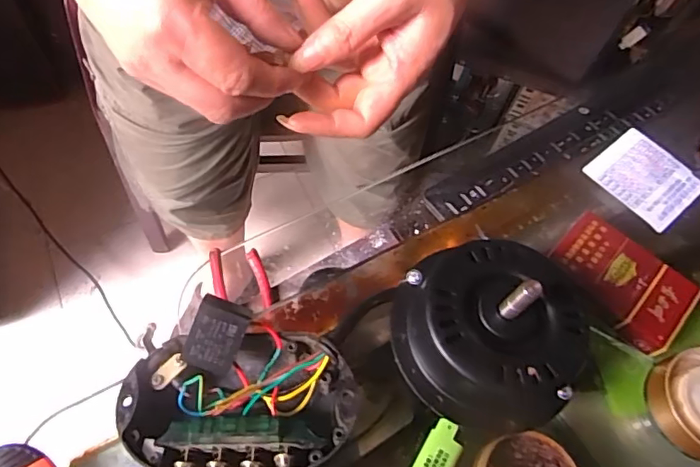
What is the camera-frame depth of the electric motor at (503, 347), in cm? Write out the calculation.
Edges: (390, 336), (590, 336)
Real size across the view ≈ 10.7 cm
Size in pixels = 590 - 390 = 200 px
Focal length ≈ 530 px
Distance from the camera = focal length * real size / size in pixels = 530 * 10.7 / 200 = 28.4 cm
